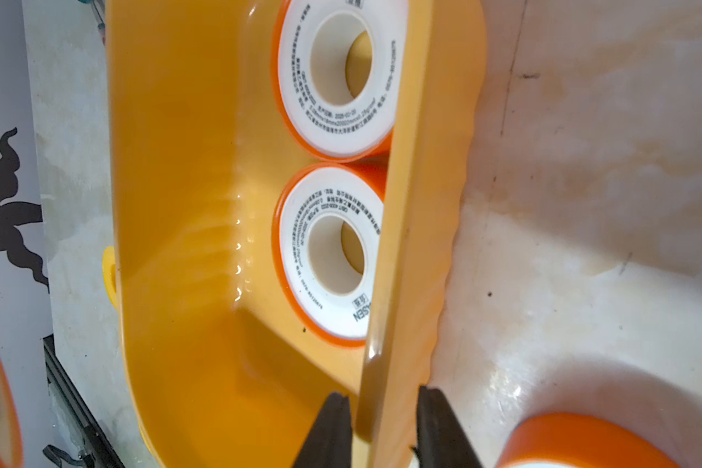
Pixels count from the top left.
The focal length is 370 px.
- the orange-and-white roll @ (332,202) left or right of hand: left
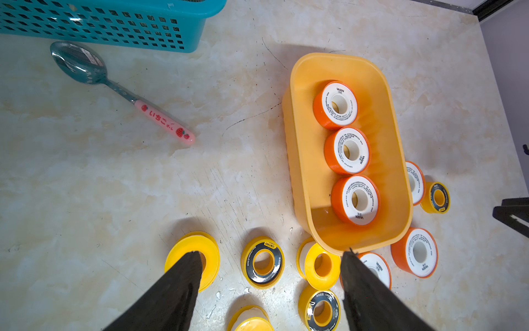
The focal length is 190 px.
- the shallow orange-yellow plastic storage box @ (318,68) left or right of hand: right
